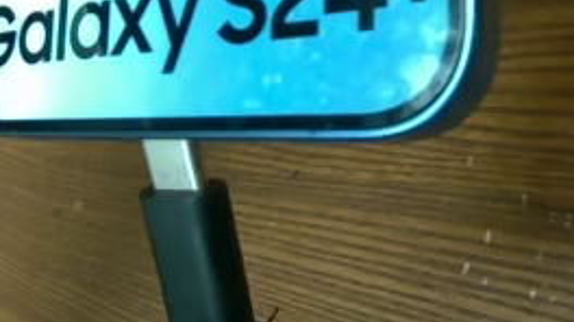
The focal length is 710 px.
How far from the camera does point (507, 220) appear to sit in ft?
0.641

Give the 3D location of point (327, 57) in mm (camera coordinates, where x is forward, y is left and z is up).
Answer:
(68, -4, 10)

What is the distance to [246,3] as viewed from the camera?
73 millimetres

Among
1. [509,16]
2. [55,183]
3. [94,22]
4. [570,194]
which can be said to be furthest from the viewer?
[55,183]

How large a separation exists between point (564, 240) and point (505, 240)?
0.016 meters

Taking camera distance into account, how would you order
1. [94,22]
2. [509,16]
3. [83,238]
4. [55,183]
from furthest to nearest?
1. [55,183]
2. [83,238]
3. [509,16]
4. [94,22]

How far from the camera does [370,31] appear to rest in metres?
0.066

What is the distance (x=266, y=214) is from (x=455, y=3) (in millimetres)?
201

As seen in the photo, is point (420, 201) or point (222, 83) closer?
point (222, 83)

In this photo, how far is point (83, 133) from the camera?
0.085m

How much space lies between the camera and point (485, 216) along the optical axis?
0.200 meters

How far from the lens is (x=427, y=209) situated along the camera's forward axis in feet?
0.699

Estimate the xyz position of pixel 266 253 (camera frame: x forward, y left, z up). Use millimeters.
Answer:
(254, 8, -33)

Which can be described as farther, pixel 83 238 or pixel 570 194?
pixel 83 238

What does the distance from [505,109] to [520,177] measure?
2.0cm

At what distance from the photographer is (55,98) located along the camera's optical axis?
0.088m

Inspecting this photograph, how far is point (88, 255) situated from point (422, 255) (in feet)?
0.607

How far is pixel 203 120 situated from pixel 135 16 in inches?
0.64

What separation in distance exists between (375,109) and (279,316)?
18.8 cm

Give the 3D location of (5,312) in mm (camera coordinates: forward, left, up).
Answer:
(380, 154, -83)

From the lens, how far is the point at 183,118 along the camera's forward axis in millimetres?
77

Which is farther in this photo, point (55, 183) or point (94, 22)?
point (55, 183)

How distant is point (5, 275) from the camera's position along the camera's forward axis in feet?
1.283
